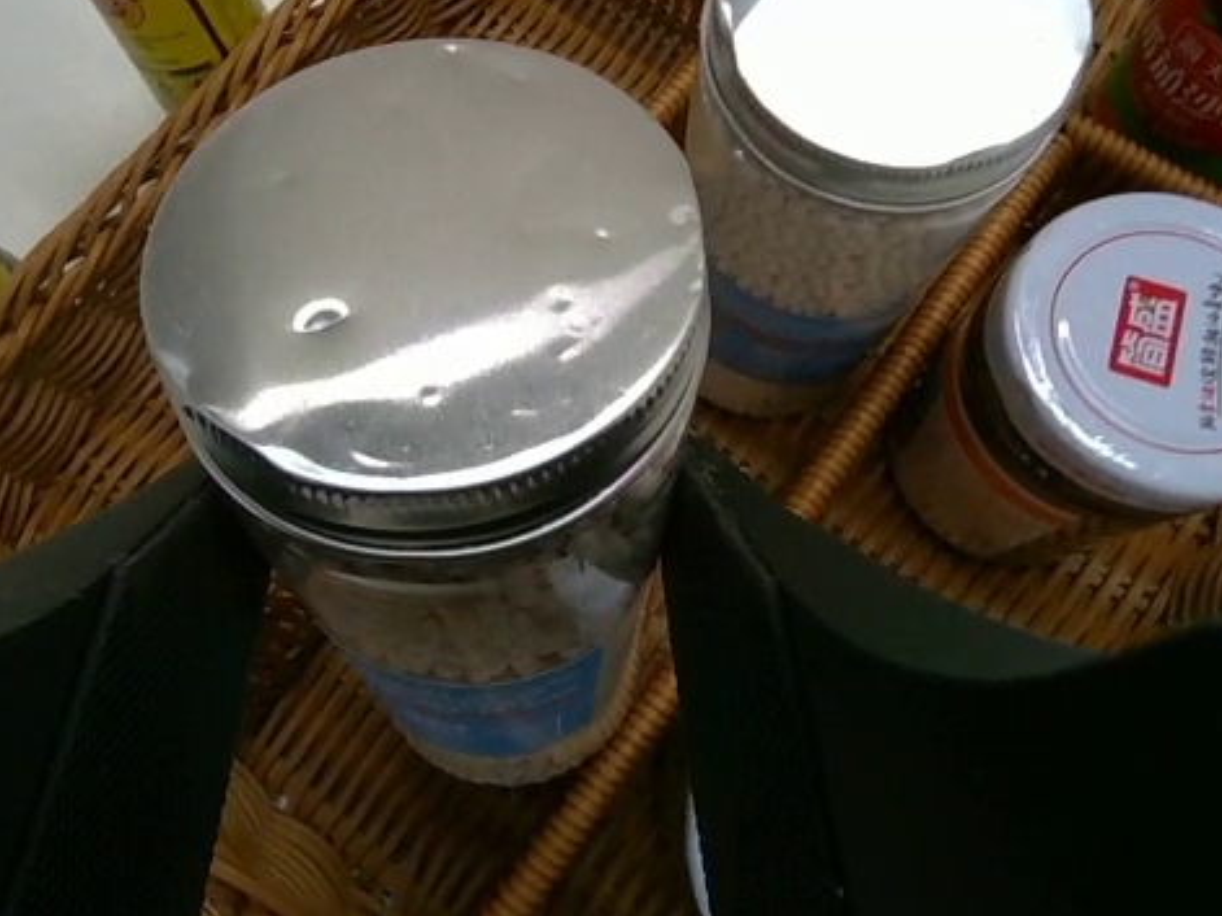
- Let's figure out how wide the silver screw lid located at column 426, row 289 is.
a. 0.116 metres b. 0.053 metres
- b
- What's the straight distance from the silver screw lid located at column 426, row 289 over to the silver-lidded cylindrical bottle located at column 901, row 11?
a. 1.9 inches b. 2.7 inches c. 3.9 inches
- c
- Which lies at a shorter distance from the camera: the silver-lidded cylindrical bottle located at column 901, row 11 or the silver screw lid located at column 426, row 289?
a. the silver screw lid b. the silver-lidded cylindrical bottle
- a
